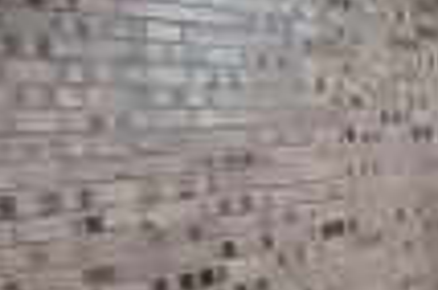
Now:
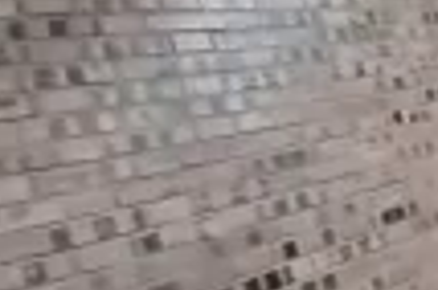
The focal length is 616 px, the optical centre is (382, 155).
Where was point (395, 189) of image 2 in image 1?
[337, 204]
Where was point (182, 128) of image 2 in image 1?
[140, 115]
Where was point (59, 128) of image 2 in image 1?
[19, 97]
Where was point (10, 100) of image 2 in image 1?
out of view
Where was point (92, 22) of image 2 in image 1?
out of view
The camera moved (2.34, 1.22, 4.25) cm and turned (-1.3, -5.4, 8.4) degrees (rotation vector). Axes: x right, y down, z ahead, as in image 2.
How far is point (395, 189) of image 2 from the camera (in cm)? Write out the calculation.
Match in image 1: (337, 204)
Lens distortion: small
With the camera's turn undone = (337, 204) rotated by (1.3, 5.4, -8.4) degrees = (402, 192)
Disparity in x = 402 - 395 = 7 px, too small to triangulate
Estimated depth ≈ 195.1 cm
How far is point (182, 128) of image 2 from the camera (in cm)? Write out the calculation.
Match in image 1: (140, 115)
Lens distortion: too large to triangulate
Estimated depth ≈ 150.9 cm
